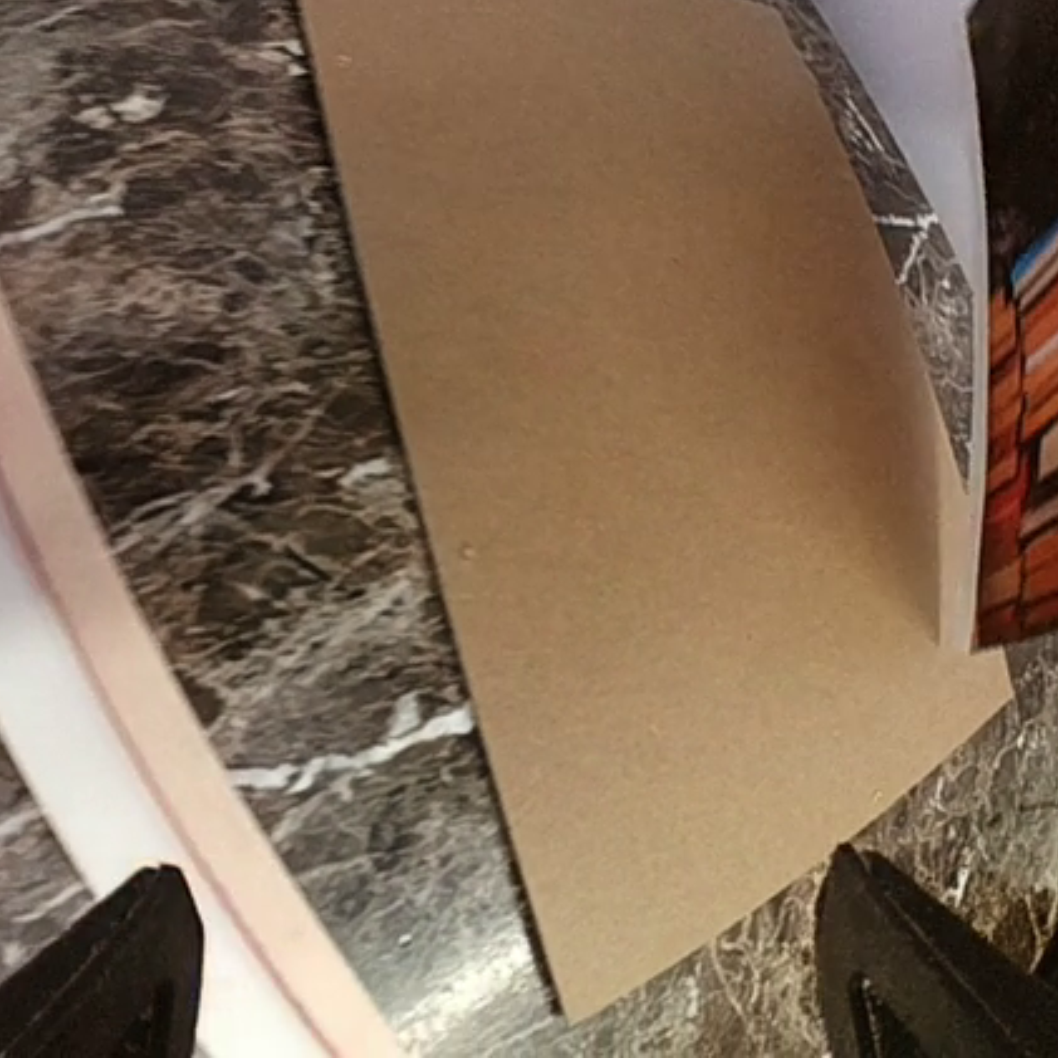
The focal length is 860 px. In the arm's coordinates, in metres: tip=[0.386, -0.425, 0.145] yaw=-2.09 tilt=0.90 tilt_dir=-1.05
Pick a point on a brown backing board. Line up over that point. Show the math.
Brown backing board: pixel (689, 478)
Where the gripper would land: (257, 829)
Gap right in the picture: about 0.154 m
Gap up in the picture: about 0.110 m
Picture right, in the arm's axes = (cos(yaw), sin(yaw)) = (cos(-2.09), sin(-2.09)) = (-0.496, -0.868)
Picture up, in the arm's axes = (-sin(yaw), cos(yaw)) = (0.868, -0.496)
Move = gap right * picture right + gap up * picture up = 0.154 * (-0.496, -0.868) + 0.110 * (0.868, -0.496) = (0.019, -0.188) m
Target = tip + move = (0.386, -0.425) + (0.019, -0.188) = (0.405, -0.613) m
Length of the move = sqrt(0.019^2 + (-0.188)^2) = 0.189 m
Lined up before moving (within 0.02 m)? 0.189 >= 0.02, so no
